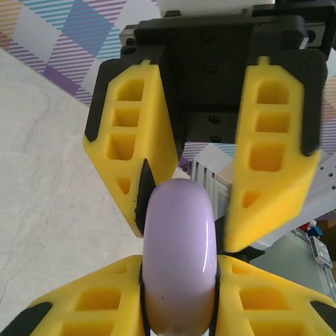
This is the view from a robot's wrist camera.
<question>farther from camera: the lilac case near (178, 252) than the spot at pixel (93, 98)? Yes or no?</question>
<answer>No.</answer>
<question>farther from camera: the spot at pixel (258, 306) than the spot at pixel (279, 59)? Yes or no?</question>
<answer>No.</answer>
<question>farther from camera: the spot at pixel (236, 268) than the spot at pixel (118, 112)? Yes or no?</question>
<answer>No.</answer>
